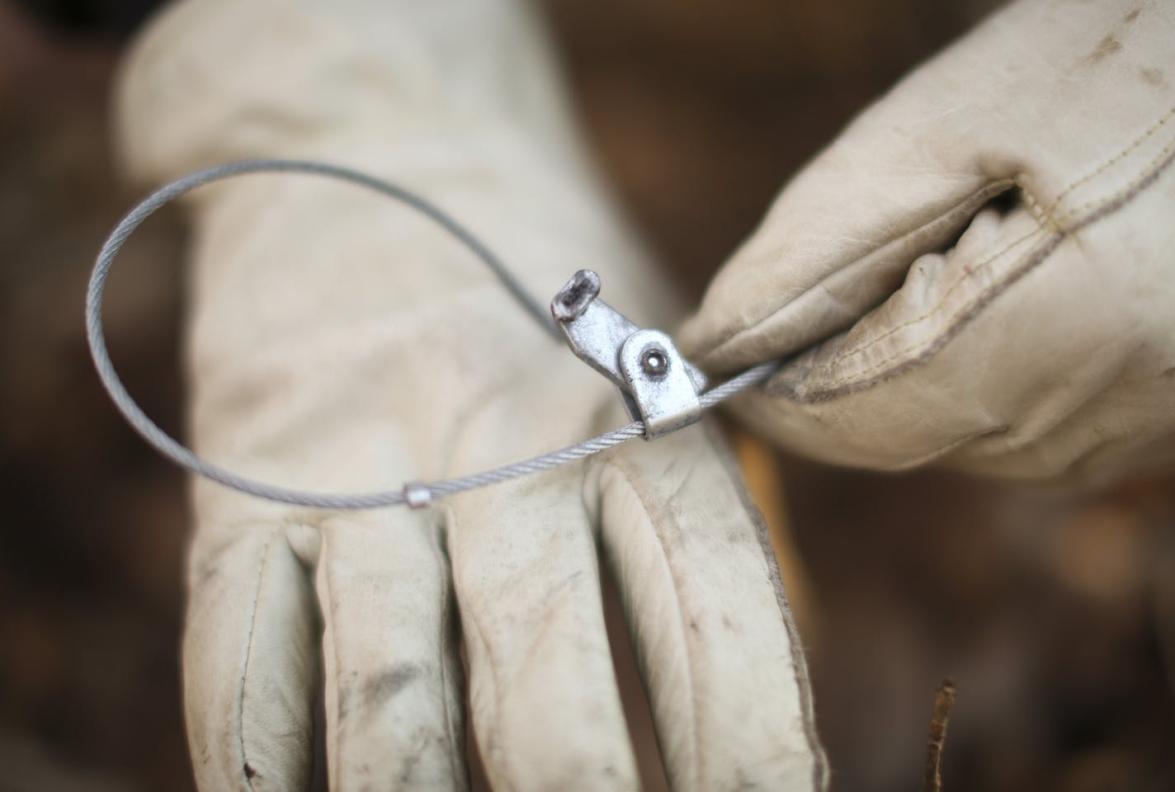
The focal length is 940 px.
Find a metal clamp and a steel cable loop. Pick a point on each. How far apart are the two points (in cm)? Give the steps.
Metal clamp: pixel (629, 357), depth ≈ 17.8 cm
Steel cable loop: pixel (330, 498), depth ≈ 17.9 cm
Offset in the image plane ≈ 6.3 cm
Depth offset = 17.9 − 17.8 = 0.1 cm
Total distance = √(offset in the image plane² + depth offset²) = √(6.3² + 0.1²) = 6.3 cm
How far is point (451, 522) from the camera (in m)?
0.19
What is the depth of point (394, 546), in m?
0.19
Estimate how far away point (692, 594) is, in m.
0.17
